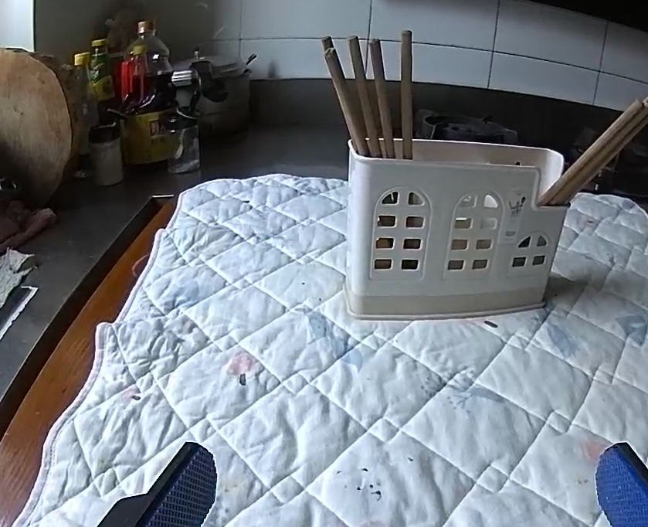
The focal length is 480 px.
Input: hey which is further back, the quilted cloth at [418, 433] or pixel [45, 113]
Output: pixel [45, 113]
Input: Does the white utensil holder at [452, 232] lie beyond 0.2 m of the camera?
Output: yes
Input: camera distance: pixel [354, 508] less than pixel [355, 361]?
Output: yes
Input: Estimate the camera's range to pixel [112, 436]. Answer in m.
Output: 0.291 m
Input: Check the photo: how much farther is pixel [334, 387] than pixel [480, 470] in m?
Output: 0.071 m
